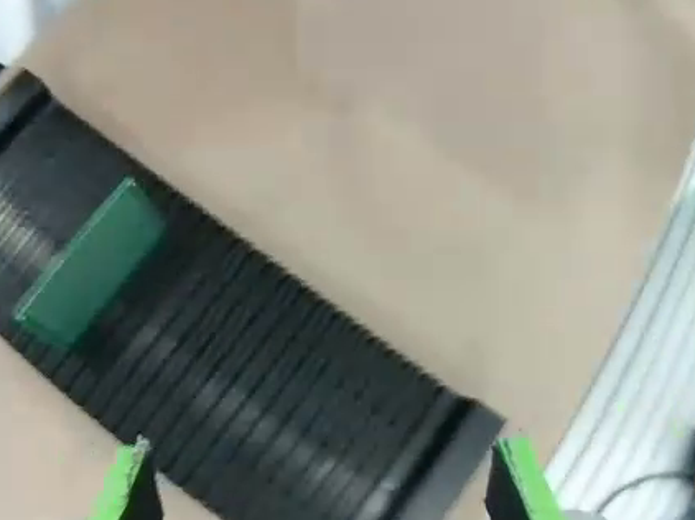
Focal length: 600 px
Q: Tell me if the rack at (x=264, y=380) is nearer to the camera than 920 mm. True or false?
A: true
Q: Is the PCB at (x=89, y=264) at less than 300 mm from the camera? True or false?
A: false
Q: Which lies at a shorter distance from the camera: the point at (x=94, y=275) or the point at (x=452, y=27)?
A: point at (x=94, y=275)
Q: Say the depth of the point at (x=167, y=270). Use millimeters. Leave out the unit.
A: 438
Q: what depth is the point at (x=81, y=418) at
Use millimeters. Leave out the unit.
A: 414
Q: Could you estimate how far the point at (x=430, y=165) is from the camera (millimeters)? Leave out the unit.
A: 526
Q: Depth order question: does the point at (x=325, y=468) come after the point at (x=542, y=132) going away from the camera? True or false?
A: false
